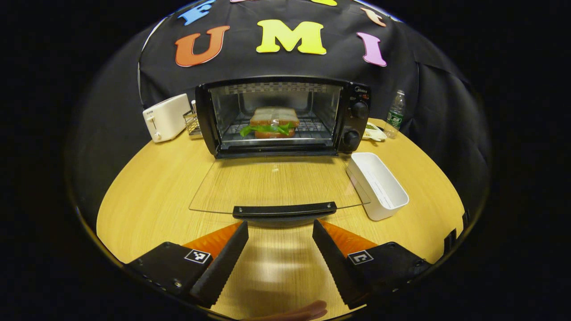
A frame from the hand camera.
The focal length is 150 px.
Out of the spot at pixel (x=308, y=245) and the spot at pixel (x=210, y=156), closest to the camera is the spot at pixel (x=308, y=245).
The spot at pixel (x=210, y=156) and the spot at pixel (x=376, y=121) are 721 mm apart.
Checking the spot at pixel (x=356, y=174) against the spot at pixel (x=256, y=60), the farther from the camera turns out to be the spot at pixel (x=256, y=60).
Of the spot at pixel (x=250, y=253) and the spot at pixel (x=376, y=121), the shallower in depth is the spot at pixel (x=250, y=253).
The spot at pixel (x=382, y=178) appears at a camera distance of 227 mm.
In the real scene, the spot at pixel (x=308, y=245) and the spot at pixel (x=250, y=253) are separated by 81 mm, point to point.
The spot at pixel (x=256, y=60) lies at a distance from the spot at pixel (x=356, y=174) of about 653 mm.
